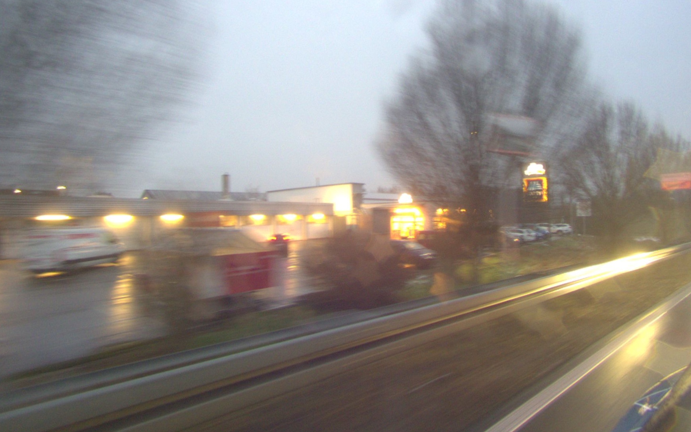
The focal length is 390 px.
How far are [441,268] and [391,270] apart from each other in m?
8.66

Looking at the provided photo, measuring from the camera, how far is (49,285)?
18.8m

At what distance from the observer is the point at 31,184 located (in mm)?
3616

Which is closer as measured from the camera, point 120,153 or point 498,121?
point 120,153

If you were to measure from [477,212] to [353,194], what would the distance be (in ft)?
156

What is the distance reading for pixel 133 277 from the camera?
325 inches

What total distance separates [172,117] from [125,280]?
13.5ft

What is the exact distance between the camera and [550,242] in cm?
3969

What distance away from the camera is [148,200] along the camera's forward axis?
36.5m

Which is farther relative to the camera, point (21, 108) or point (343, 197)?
point (343, 197)

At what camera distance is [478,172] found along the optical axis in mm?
10686

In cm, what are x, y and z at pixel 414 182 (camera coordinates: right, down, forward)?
(198, -94, 1132)

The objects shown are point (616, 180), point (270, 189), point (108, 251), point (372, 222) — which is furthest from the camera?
point (270, 189)

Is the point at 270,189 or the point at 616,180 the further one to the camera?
the point at 270,189

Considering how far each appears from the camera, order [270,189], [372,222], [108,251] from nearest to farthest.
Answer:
[108,251] → [372,222] → [270,189]

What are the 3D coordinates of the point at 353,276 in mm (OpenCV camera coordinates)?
(244, 1877, 12753)

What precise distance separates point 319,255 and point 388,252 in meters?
2.36

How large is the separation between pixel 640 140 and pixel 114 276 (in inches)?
845

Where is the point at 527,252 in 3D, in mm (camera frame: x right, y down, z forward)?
(14340, 2783, 31470)

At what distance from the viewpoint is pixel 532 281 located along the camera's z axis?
19674mm

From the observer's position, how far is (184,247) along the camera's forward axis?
25.7ft

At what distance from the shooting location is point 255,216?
4613cm

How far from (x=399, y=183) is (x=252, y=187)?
7018cm
